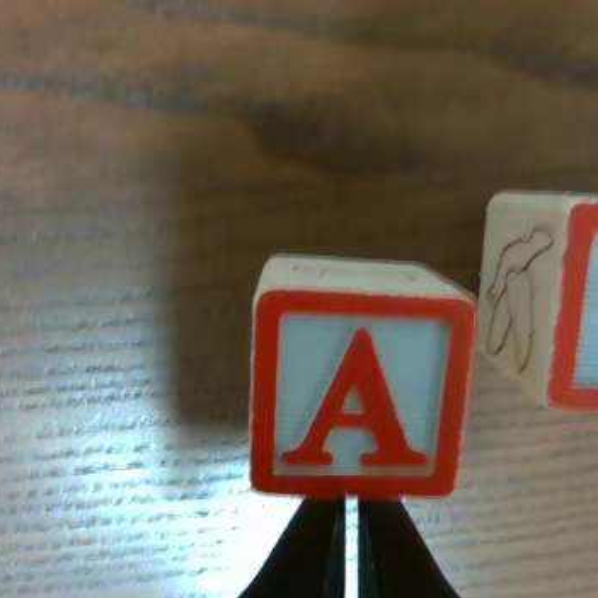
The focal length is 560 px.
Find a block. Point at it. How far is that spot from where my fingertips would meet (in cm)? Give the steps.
Where the fingertips would meet: pixel (343, 502), depth ≈ 9.5 cm
Block: pixel (362, 321), depth ≈ 7.4 cm
Forward = object depth − fingertip depth = 7.4 − 9.5 = -2.1 cm
Right of the fingertips ≈ 0.3 cm
Down from the fingertips ≈ -3.2 cm
Distance = √(forward² + right² + down²) = √((-2.1)² + 0.3² + (-3.2)²) = 3.8 cm
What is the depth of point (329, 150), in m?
0.097
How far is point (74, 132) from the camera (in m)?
0.092
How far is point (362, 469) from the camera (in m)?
0.079
